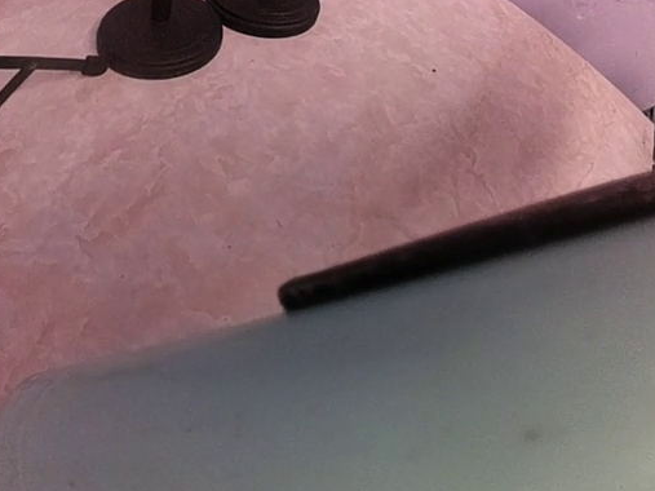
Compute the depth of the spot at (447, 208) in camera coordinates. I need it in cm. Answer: It's 34.7cm away.
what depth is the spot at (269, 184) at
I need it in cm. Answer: I'd say 31.2cm.
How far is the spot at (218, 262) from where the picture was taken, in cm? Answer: Approximately 27.5cm.
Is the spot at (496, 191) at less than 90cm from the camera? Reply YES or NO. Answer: YES
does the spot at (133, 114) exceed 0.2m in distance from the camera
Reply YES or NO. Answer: YES
